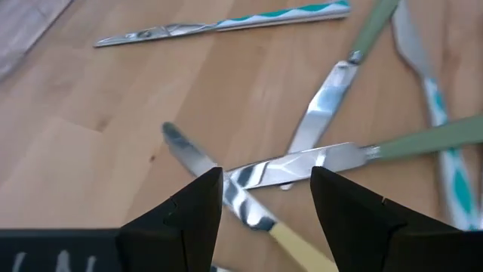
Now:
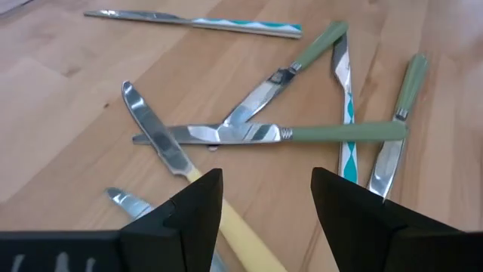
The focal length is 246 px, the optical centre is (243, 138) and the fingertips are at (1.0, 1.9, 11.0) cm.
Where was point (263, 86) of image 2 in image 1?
[323, 91]
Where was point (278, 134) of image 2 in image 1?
[360, 156]
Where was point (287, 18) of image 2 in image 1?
out of view
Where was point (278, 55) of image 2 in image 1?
[328, 45]
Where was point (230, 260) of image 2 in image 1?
out of view
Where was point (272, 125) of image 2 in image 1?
[347, 145]
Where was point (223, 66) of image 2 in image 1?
[268, 76]
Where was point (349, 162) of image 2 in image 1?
[457, 179]
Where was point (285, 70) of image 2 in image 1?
[345, 63]
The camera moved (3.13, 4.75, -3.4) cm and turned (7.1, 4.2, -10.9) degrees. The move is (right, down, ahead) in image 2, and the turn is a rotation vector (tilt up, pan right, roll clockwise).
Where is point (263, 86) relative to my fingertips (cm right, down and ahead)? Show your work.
Same point in image 1: (323, 91)
Lens distortion: small
With the camera's turn undone = (323, 91) rotated by (-7.1, -4.2, 10.9) degrees = (307, 136)
Parallax in y = 136 - 86 = 50 px
Pixels from centre = 136 - 138 = -2 px
Depth = (focal length × move down - pixels from centre × move ahead) / parallax = (246 × 4.75 - (-2) × (-3.4)) / 50 = (1168.5 - 6.8) / 50 = 1161.7 / 50 = 23.2 cm
Right of the camera = (x - centre x) × depth / focal length = (263 - 243) × 23.2 / 246 = 1.9 cm
Down from the camera = (y - centre y) × depth / focal length = (86 - 138) × 23.2 / 246 = -4.9 cm
From the fingertips = (right, down, depth) - fingertips = (1.9, -4.9, 23.2) - (1.0, 1.9, 11.0) = (0.9, -6.8, 12.2) cm
Would the fingertips close on that exact spot? no
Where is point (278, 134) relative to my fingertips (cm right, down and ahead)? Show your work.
Same point in image 1: (360, 156)
Lens distortion: small
With the camera's turn undone = (360, 156) rotated by (-7.1, -4.2, 10.9) degrees = (333, 206)
Parallax in y = 206 - 134 = 72 px
Pixels from centre = 206 - 138 = 68 px
Depth = (focal length × move down - pixels from centre × move ahead) / parallax = (246 × 4.75 - 68 × (-3.4)) / 72 = (1168.5 - (-231.2)) / 72 = 1399.7 / 72 = 19.4 cm
Right of the camera = (x - centre x) × depth / focal length = (278 - 243) × 19.4 / 246 = 2.8 cm
Down from the camera = (y - centre y) × depth / focal length = (134 - 138) × 19.4 / 246 = -0.3 cm
From the fingertips = (right, down, depth) - fingertips = (2.8, -0.3, 19.4) - (1.0, 1.9, 11.0) = (1.8, -2.2, 8.4) cm
Would the fingertips close on that exact spot? no
